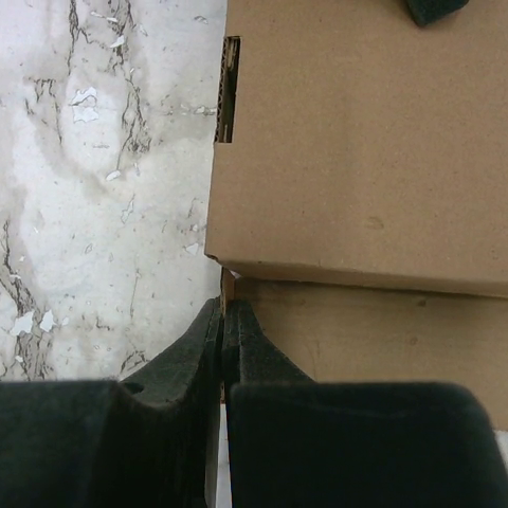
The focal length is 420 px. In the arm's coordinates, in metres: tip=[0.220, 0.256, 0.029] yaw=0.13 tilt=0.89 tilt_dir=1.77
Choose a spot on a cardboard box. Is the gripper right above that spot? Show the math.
Cardboard box: at (395, 153)
Going straight down, the gripper lands at: (231, 301)
Offset right in the image ≈ 0.048 m
Offset up in the image ≈ 0.044 m
Image right, in the arm's axes = (cos(yaw), sin(yaw)) = (cos(0.13), sin(0.13)) = (0.992, 0.130)
Image up, in the arm's axes = (-sin(yaw), cos(yaw)) = (-0.130, 0.992)
Move = offset right · image right + offset up · image up = 0.048 · (0.992, 0.130) + 0.044 · (-0.130, 0.992) = (0.042, 0.050) m
Target = tip + move = (0.220, 0.256) + (0.042, 0.050) = (0.262, 0.306) m
Length of the move = √(0.042² + 0.050²) = 0.065 m
Lined up (within 0.02 m)? 0.065 ≥ 0.02, so no
